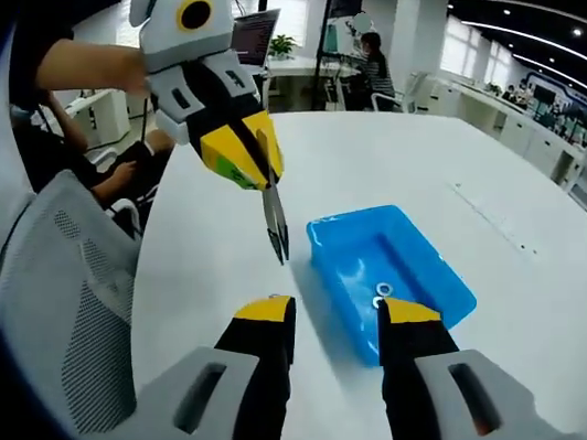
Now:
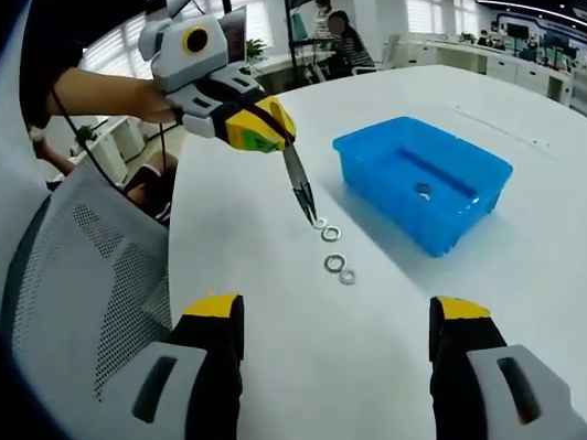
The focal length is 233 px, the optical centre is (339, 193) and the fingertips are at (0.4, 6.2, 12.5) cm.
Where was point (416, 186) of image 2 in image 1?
[378, 289]
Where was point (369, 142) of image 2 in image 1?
[345, 230]
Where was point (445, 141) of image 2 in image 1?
[423, 251]
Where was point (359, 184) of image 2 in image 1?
[322, 269]
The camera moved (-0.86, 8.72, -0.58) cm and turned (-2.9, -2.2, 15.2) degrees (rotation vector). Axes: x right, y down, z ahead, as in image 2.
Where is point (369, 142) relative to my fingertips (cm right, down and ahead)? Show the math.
Same point in image 1: (345, 230)
Lens distortion: small
Corrected for the turn = (345, 230) rotated by (2.9, 2.2, -15.2) degrees = (362, 214)
Disparity in y = 214 − 142 = 72 px
Pixels from centre = 214 − 193 = 21 px
Depth = (focal length × move down − pixels from centre × move ahead) / disparity = (233 × 8.72 − 21 × (-0.58)) / 72 = (2031.76 − (-12.18)) / 72 = 2043.94 / 72 = 28.4 cm
Right of the camera = (x − centre x) × depth / focal length = (369 − 339) × 28.4 / 233 = 3.7 cm
Down from the camera = (y − centre y) × depth / focal length = (142 − 193) × 28.4 / 233 = -6.2 cm
From the fingertips = (right, down, depth) − fingertips = (3.7, -6.2, 28.4) − (0.4, 6.2, 12.5) = (3.3, -12.4, 15.9) cm
Between the fingers? no
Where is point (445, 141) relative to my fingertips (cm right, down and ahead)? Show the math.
Same point in image 1: (423, 251)
Lens distortion: too large to triangulate
Depth by eye ≈ 25.6 cm
Right of the camera ≈ 12.8 cm
Down from the camera ≈ -6.3 cm
From the fingertips = (right, down, depth) − fingertips = (12.8, -6.3, 25.6) − (0.4, 6.2, 12.5) = (12.4, -12.5, 13.1) cm
Between the fingers? no
